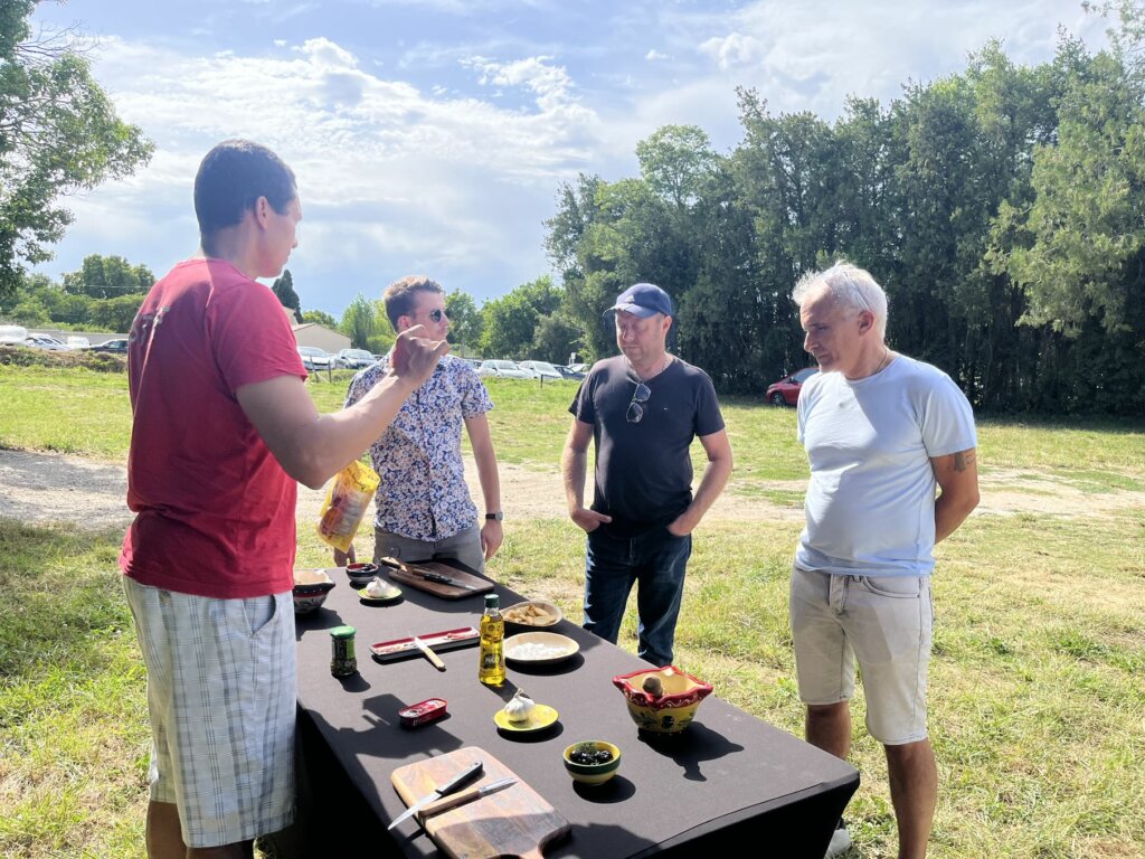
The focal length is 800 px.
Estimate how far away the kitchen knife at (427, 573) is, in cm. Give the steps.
Edges: (380, 558), (472, 589)
Real size across the view: about 35.3 cm
Size in pixels = sqrt((472 - 380)^2 + (589 - 558)^2) = 97 px
Depth = focal length * real size / size in pixels = 800 * 35.3 / 97 = 291.1 cm
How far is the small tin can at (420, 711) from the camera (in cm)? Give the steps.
Edges: (399, 720), (447, 706)
Real size across the view: about 11.7 cm
Size in pixels = sqrt((447 - 399)^2 + (720 - 706)^2) = 50 px
Depth = focal length * real size / size in pixels = 800 * 11.7 / 50 = 187.2 cm
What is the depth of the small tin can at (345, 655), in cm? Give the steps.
Edges: (342, 625), (344, 679)
Real size across the view: about 14.3 cm
Size in pixels = sqrt((344 - 342)^2 + (679 - 625)^2) = 54 px
Depth = focal length * real size / size in pixels = 800 * 14.3 / 54 = 211.9 cm
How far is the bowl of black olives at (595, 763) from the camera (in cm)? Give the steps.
Edges: (563, 758), (621, 758)
Real size across the view: about 11.7 cm
Size in pixels = 621 - 563 = 58 px
Depth = focal length * real size / size in pixels = 800 * 11.7 / 58 = 161.4 cm
